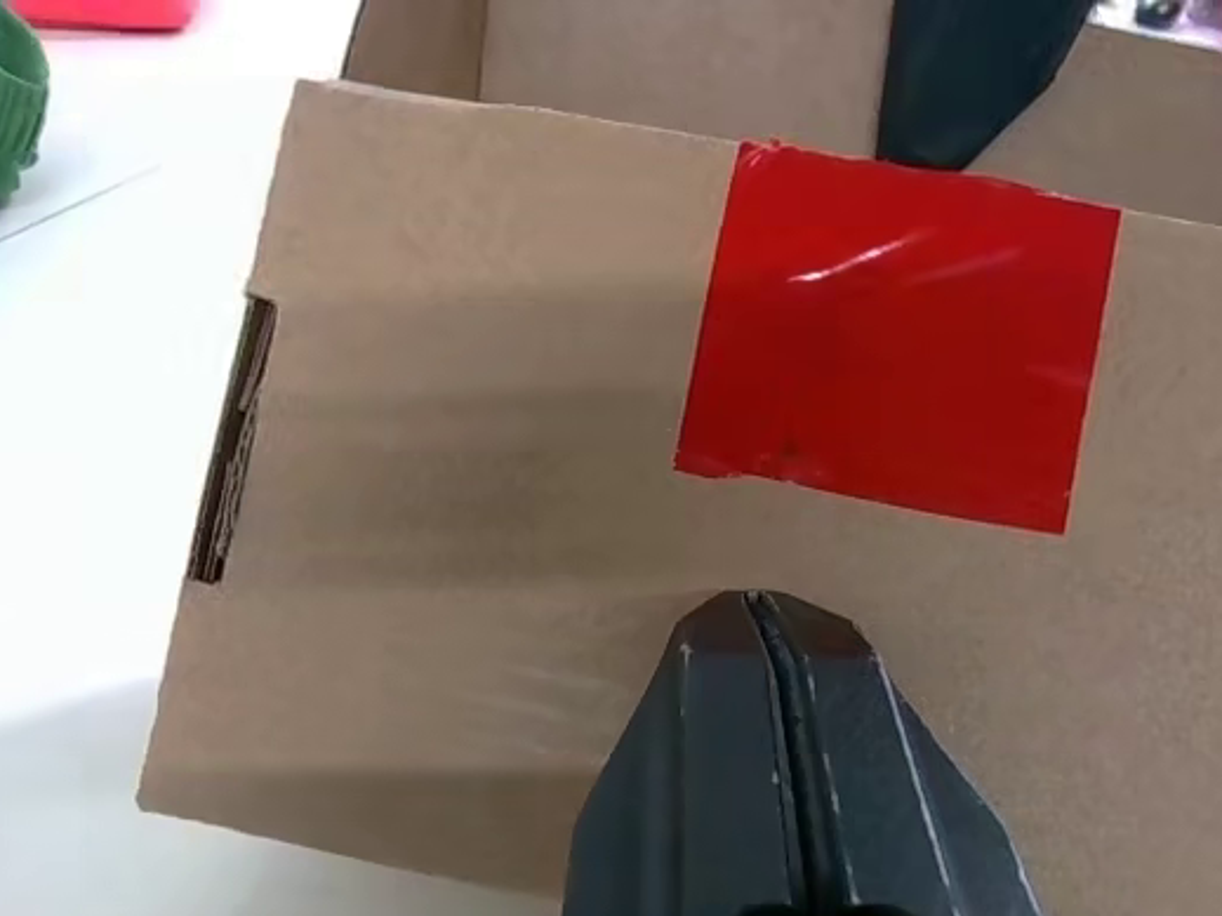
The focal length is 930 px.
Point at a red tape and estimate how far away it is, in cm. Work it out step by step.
Position in the image: (898, 368)
Edge pixels: (705, 304), (1093, 368)
Size in the image = √((1093 - 705)² + (368 - 304)²) = 393 px
True size ≈ 4.2 cm
Distance = focal length · true size / size in the image = 930 · 4.2 / 393 = 9.9 cm
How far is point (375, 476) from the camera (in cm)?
10.2
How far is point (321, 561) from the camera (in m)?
0.102
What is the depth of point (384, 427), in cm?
10.2
